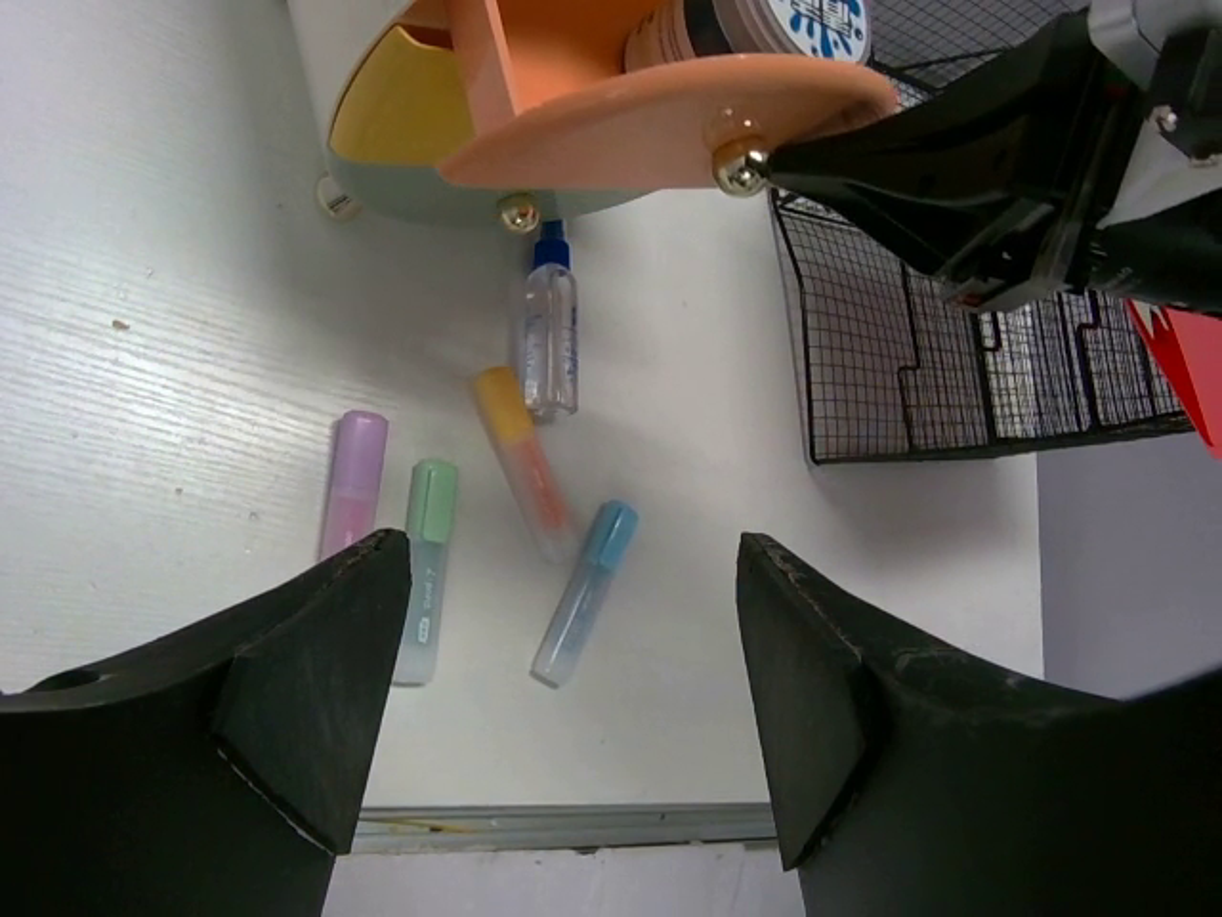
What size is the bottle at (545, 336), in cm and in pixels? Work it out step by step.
Real size ≈ 12.4 cm
Endpoints: (545, 224), (545, 421)
Apparent size = 421 − 224 = 197 px
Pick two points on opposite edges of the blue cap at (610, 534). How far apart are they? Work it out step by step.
Real size ≈ 4.3 cm
Endpoints: (597, 564), (625, 503)
Apparent size = √((625 − 597)² + (564 − 503)²) = 67 px
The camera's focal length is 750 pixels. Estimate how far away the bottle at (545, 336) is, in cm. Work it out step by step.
Depth = focal length × real size / apparent size = 750 × 12.4 / 197 = 47.2 cm
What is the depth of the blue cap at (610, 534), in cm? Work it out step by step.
Depth = focal length × real size / apparent size = 750 × 4.3 / 67 = 48.1 cm
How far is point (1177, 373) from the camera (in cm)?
38.5
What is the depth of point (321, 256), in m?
0.399
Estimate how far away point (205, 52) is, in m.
0.379
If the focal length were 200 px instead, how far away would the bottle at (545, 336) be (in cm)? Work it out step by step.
Depth = focal length × real size / apparent size = 200 × 12.4 / 197 = 12.6 cm
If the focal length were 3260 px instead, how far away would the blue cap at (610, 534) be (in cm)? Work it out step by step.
Depth = focal length × real size / apparent size = 3260 × 4.3 / 67 = 209.2 cm
